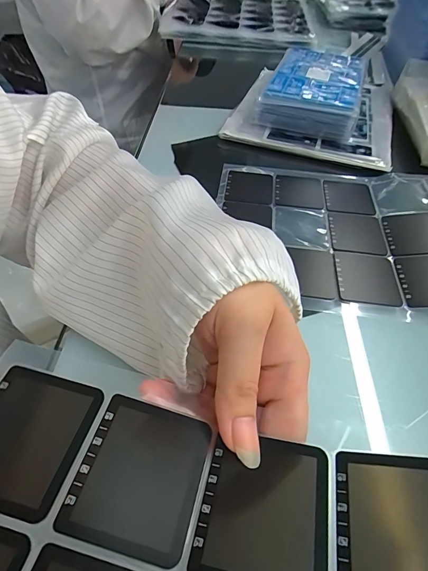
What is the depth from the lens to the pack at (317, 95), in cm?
48.6
